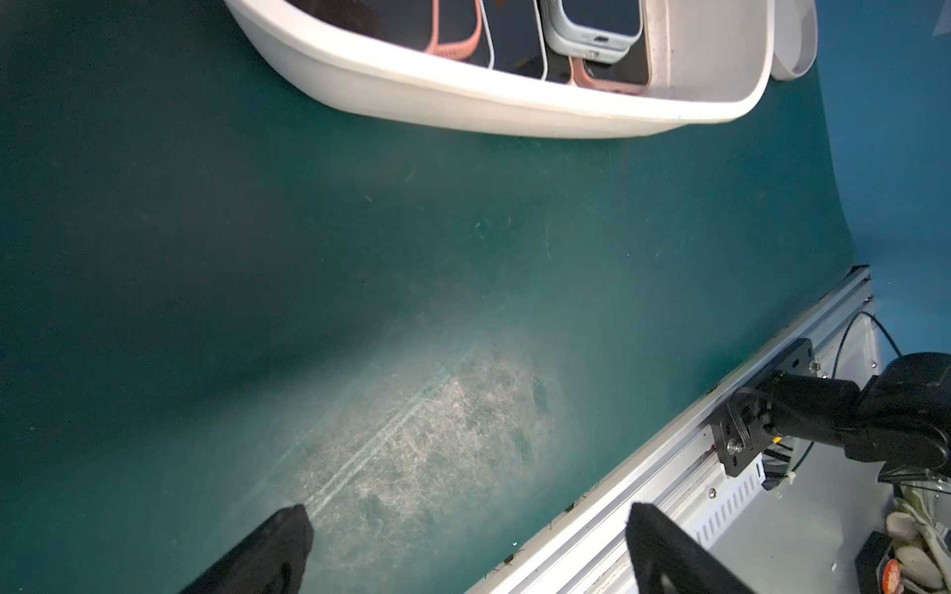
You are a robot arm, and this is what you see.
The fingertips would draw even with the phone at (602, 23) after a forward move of 22.2cm.
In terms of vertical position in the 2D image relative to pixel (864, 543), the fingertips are further up.
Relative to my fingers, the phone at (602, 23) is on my right.
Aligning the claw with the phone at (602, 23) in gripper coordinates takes 9.0cm to the right and 15.4cm up.
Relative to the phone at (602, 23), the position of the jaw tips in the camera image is lower.
